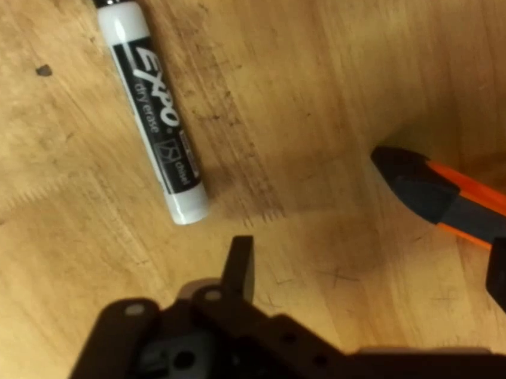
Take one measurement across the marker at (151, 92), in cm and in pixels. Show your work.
Real span: about 1.6 cm
Endpoints: (129, 101), (168, 86)
Span in the image = sqrt((168 - 129)^2 + (101 - 86)^2) = 42 px
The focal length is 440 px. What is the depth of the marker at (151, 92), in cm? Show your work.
Distance from the camera = focal length * real span / span in the image = 440 * 1.6 / 42 = 16.8 cm
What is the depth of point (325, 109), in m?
0.20
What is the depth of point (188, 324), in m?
0.11
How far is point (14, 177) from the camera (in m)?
0.20
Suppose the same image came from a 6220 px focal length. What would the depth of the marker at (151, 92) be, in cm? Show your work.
Distance from the camera = focal length * real span / span in the image = 6220 * 1.6 / 42 = 237.0 cm
